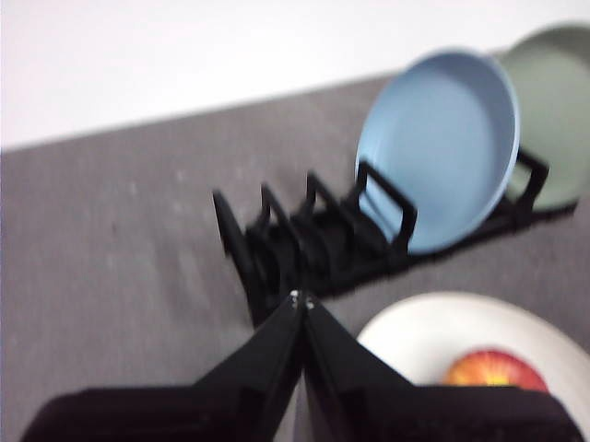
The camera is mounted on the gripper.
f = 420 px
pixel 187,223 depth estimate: 50.9 centimetres
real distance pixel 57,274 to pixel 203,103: 41.2 centimetres
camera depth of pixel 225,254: 46.3 centimetres
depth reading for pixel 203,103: 74.9 centimetres
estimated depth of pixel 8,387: 34.8 centimetres
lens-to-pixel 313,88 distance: 81.1 centimetres
